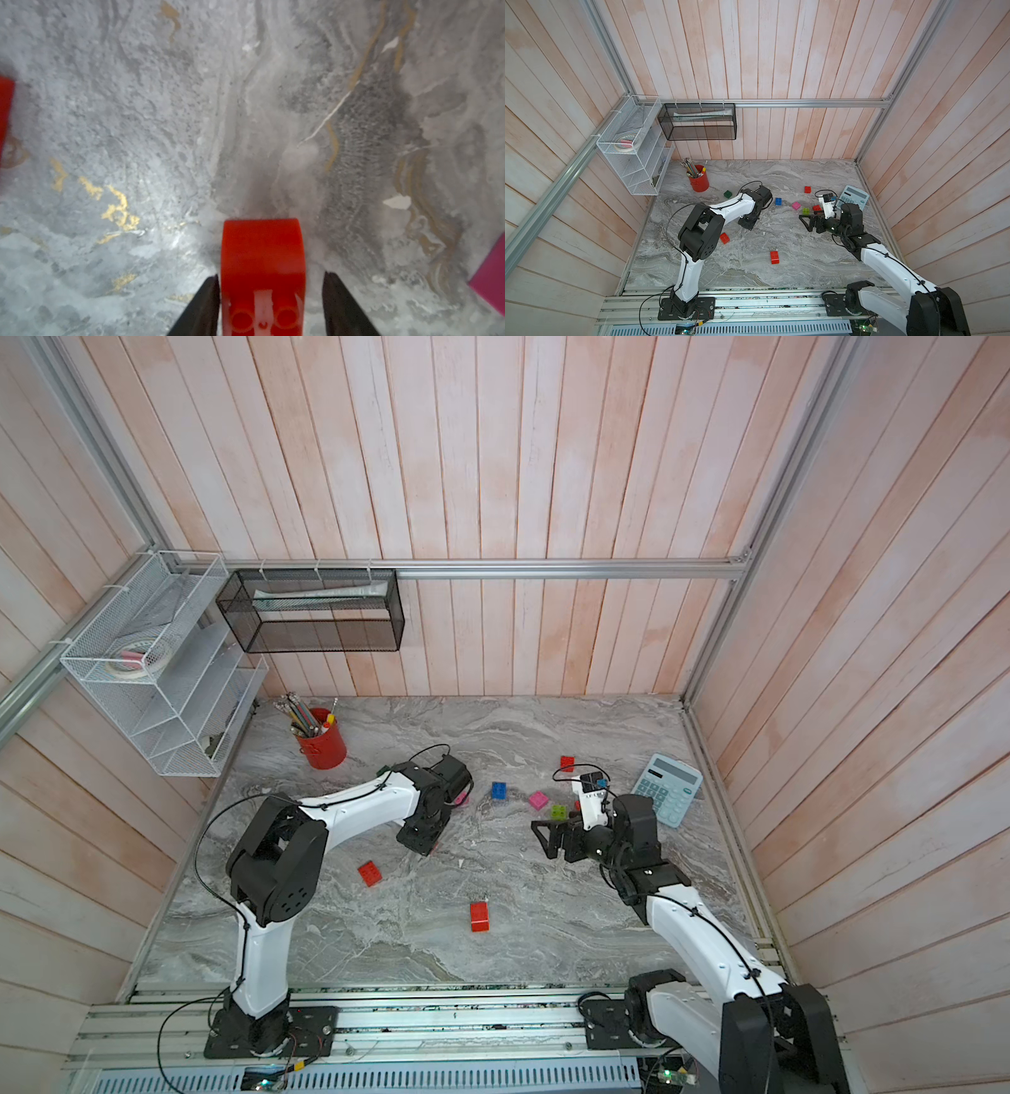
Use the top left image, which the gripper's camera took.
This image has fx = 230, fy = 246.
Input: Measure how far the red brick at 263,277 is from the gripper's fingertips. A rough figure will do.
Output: 0.02 m
